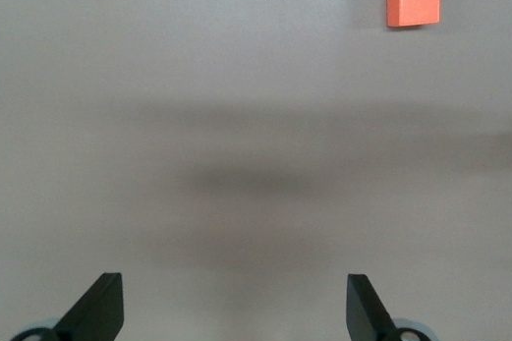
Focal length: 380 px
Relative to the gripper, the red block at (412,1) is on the right.
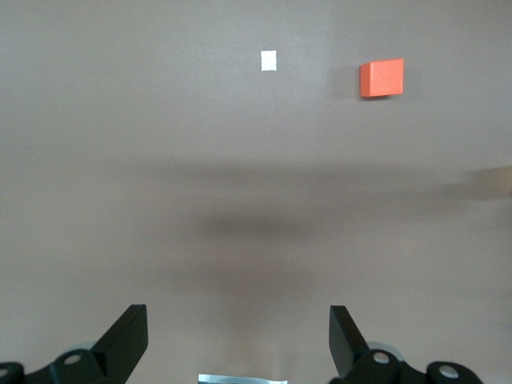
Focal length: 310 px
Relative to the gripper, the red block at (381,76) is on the right.
